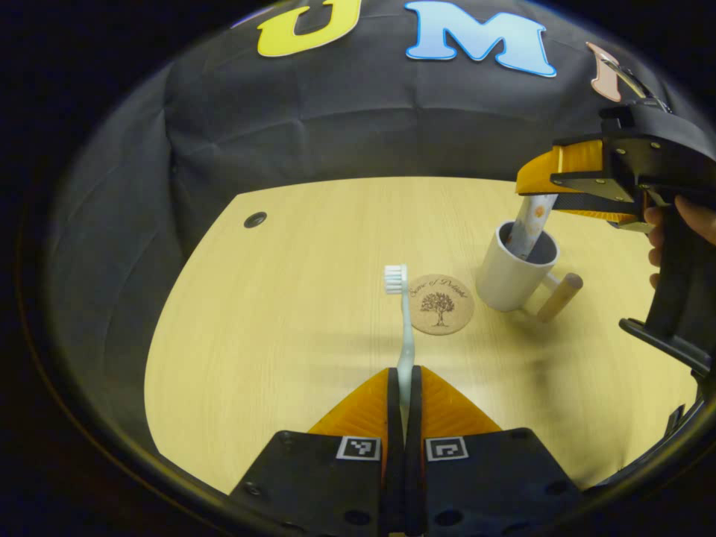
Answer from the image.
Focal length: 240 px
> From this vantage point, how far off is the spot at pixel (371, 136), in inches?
23.9
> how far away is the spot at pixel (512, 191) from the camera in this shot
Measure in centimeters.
43.3
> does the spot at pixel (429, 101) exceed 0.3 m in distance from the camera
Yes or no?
Yes
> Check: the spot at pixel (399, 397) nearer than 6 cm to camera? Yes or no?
No
